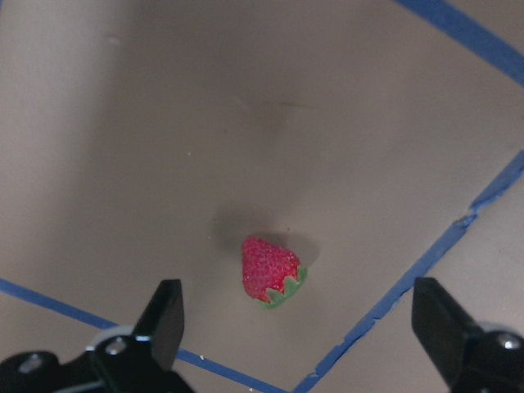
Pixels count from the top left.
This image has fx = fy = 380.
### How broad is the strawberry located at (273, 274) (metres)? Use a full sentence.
To grasp the strawberry located at (273, 274), the gripper must open about 0.032 m.

